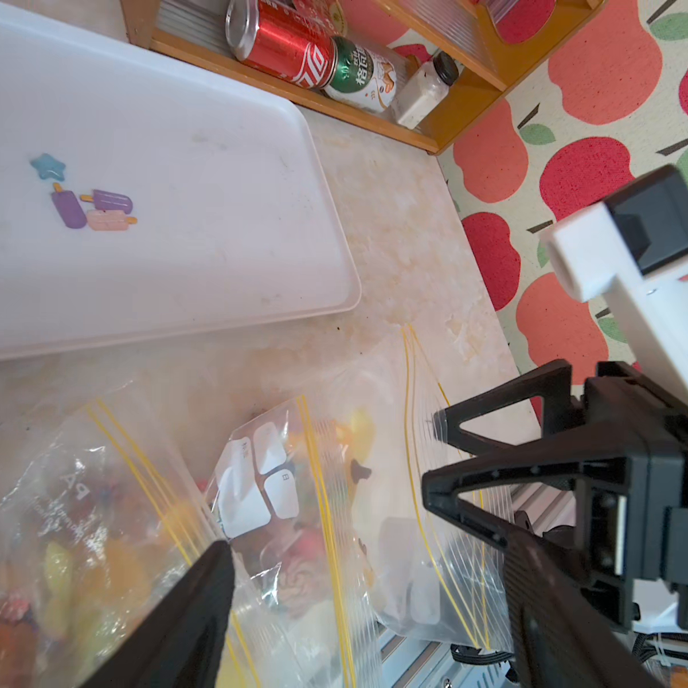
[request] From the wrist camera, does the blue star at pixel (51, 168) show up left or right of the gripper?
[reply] Left
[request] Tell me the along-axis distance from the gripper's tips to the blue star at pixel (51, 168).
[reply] 25.6 cm
